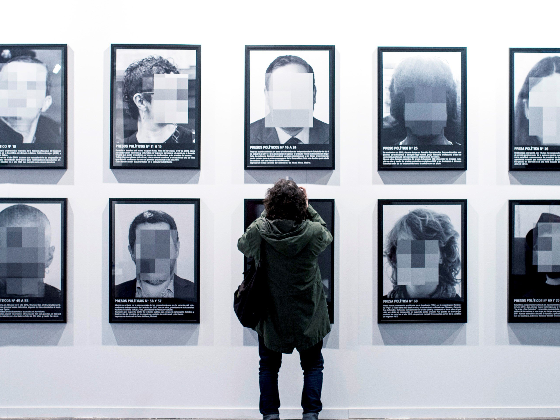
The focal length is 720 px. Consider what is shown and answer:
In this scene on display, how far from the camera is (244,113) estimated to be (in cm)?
483

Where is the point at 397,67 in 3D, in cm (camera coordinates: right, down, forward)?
(79, -96, 480)

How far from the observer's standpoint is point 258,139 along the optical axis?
4.80 metres

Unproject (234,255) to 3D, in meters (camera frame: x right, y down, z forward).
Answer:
(-0.30, 0.30, 4.87)

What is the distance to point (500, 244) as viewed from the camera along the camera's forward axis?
4892mm

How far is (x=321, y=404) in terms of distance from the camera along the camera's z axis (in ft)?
14.9

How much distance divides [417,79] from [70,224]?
255 cm

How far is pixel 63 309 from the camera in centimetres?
486

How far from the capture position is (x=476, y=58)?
4851 mm

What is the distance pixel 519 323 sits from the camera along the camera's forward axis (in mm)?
4904

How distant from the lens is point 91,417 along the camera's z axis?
4905 mm

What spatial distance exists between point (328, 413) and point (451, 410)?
845 mm

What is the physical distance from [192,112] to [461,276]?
2.13 metres

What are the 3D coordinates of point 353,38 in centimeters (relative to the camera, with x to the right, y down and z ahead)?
(50, -117, 484)

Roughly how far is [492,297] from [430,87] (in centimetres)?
151

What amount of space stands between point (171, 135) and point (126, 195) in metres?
0.51

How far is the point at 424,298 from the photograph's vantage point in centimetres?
485

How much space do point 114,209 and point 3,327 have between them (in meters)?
1.11
